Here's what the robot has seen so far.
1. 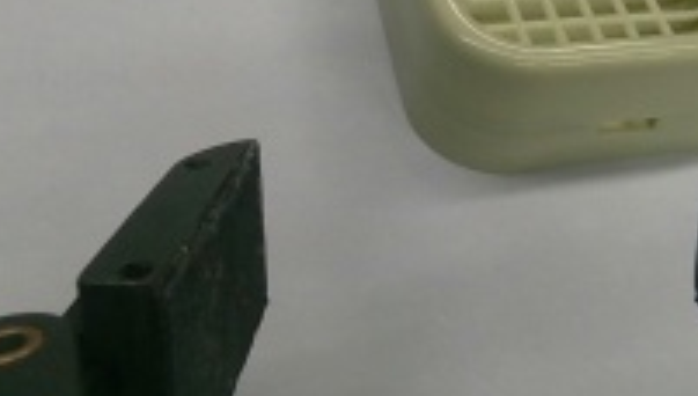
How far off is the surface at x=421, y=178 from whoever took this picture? ~16.5 cm.
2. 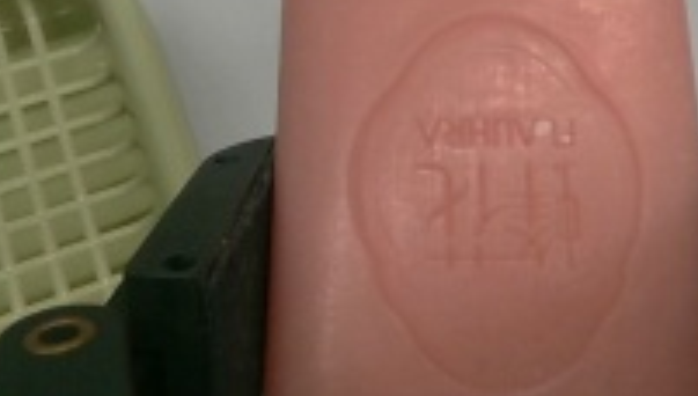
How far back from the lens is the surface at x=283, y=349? ~7.5 cm.
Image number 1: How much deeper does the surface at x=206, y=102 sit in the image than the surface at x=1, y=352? ~10.4 cm.
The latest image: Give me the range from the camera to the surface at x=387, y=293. ~7.2 cm.
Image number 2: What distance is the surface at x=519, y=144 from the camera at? ~7.3 cm.
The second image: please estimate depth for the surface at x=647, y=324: ~7.1 cm.
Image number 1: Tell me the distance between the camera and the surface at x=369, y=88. ~17.8 cm.
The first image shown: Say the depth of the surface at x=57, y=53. ~18.0 cm.
